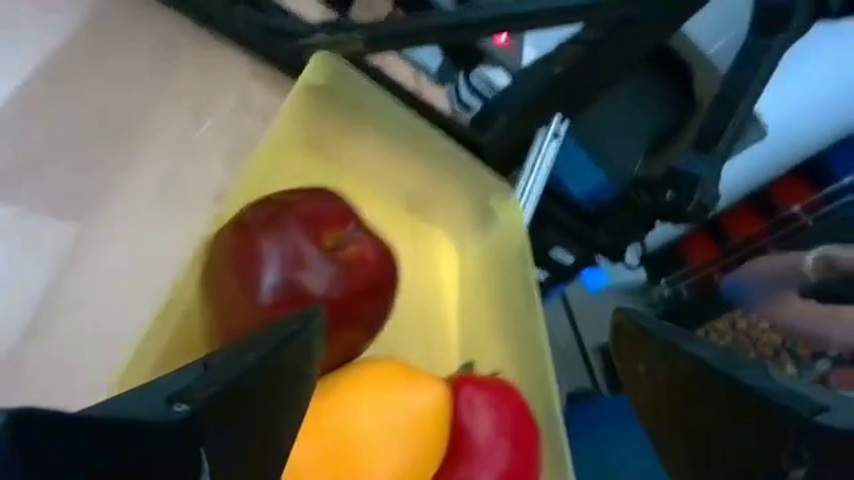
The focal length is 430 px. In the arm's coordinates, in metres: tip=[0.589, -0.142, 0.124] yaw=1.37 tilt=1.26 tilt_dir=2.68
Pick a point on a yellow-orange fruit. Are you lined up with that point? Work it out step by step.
Yellow-orange fruit: at (380, 420)
Going straight down, the gripper lands at: (337, 415)
Gap right in the image ≈ 0.014 m
Gap up in the image ≈ 0.001 m
Image right, in the arm's axes = (cos(yaw), sin(yaw)) = (cos(1.37), sin(1.37)) = (0.199, 0.980)
Image up, in the arm's axes = (-sin(yaw), cos(yaw)) = (-0.980, 0.199)
Move = gap right · image right + gap up · image up = 0.014 · (0.199, 0.980) + 0.001 · (-0.980, 0.199) = (0.002, 0.014) m
New position = tip + move = (0.589, -0.142) + (0.002, 0.014) = (0.591, -0.128) m
Length of the move = √(0.002² + 0.014²) = 0.014 m
Lined up (within 0.02 m)? 0.014 < 0.02, so yes
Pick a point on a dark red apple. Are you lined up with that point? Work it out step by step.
Dark red apple: at (300, 272)
Going straight down, the gripper lands at: (337, 415)
Gap right in the image ≈ -0.032 m
Gap up in the image ≈ 0.035 m
Image right, in the arm's axes = (cos(yaw), sin(yaw)) = (cos(1.37), sin(1.37)) = (0.199, 0.980)
Image up, in the arm's axes = (-sin(yaw), cos(yaw)) = (-0.980, 0.199)
Move = gap right · image right + gap up · image up = -0.032 · (0.199, 0.980) + 0.035 · (-0.980, 0.199) = (-0.041, -0.024) m
New position = tip + move = (0.589, -0.142) + (-0.041, -0.024) = (0.548, -0.166) m
Length of the move = √((-0.041)² + (-0.024)²) = 0.048 m
Lined up (within 0.02 m)? 0.048 ≥ 0.02, so no
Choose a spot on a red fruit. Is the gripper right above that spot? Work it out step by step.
Red fruit: at (493, 427)
Going straight down, the gripper lands at: (337, 415)
Gap right in the image ≈ 0.067 m
Gap up in the image ≈ 0.012 m, after correcting for the viewing angle (in raw pixels, the point is below the landing spot)
Image right, in the arm's axes = (cos(yaw), sin(yaw)) = (cos(1.37), sin(1.37)) = (0.199, 0.980)
Image up, in the arm's axes = (-sin(yaw), cos(yaw)) = (-0.980, 0.199)
Move = gap right · image right + gap up · image up = 0.067 · (0.199, 0.980) + 0.012 · (-0.980, 0.199) = (0.002, 0.068) m
New position = tip + move = (0.589, -0.142) + (0.002, 0.068) = (0.591, -0.074) m
Length of the move = √(0.002² + 0.068²) = 0.068 m
Lined up (within 0.02 m)? 0.068 ≥ 0.02, so no
